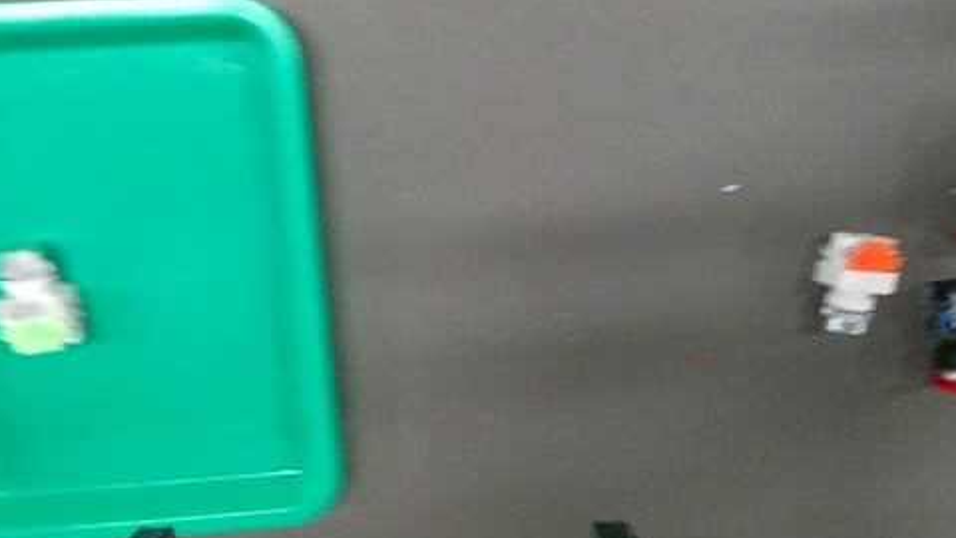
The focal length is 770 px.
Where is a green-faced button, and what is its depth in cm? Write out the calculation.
Pixel: (36, 301)
Edge pixels: (20, 250), (46, 352)
Apparent size = √((46 − 20)² + (352 − 250)²) = 105 px
True size ≈ 6.3 cm
Depth = focal length × true size ÷ apparent size = 770 × 6.3 ÷ 105 = 46.2 cm
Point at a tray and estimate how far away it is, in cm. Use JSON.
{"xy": [174, 184], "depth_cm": 47.0}
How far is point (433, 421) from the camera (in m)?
0.527
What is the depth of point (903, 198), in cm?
50.7
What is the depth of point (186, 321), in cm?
49.4
